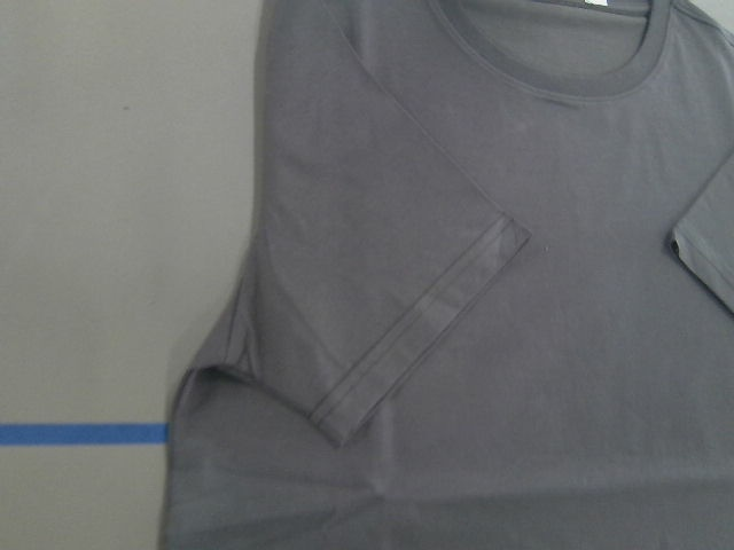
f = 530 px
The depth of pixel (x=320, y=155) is 0.32 m.
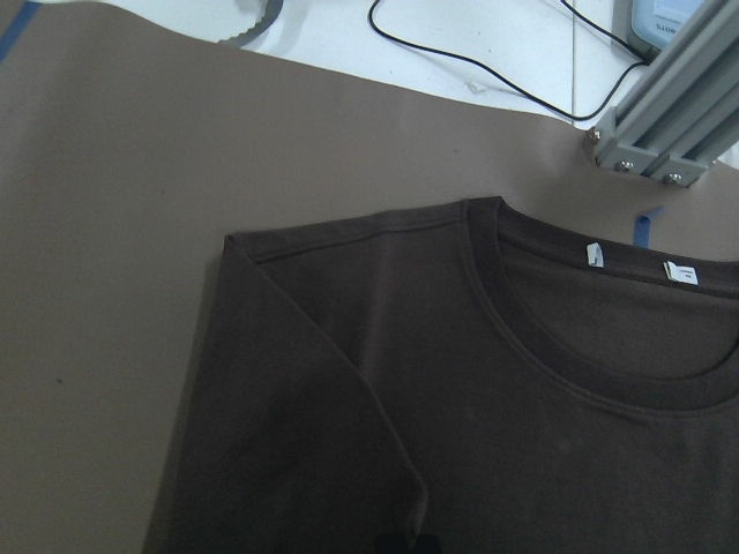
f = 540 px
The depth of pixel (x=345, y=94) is 0.34 m.
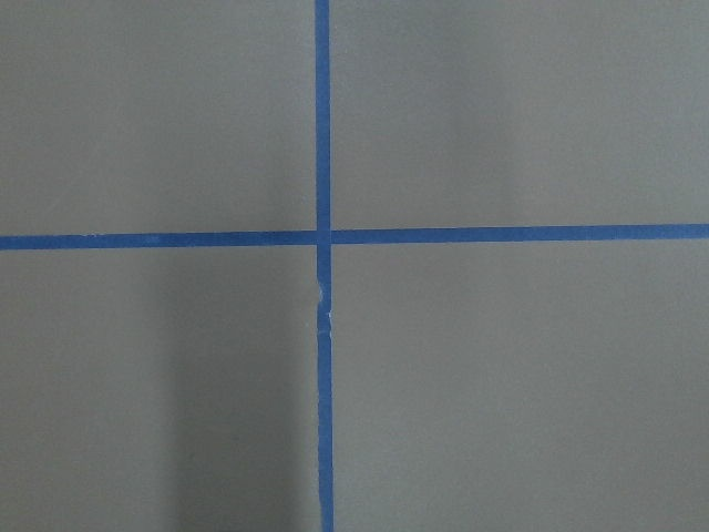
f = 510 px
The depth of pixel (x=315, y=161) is 0.36 m.
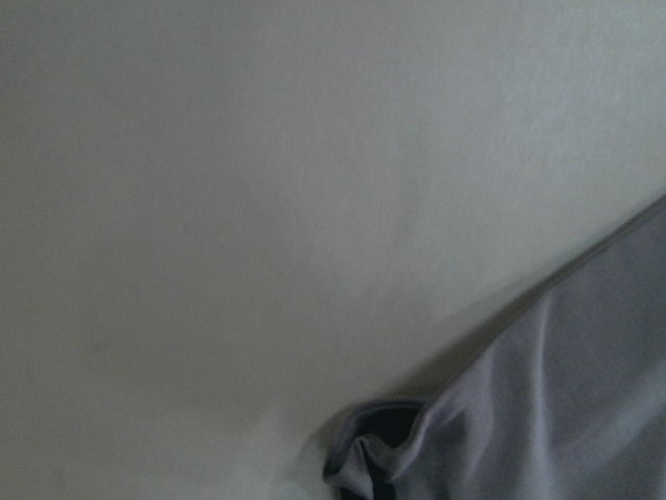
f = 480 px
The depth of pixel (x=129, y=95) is 0.15 m.
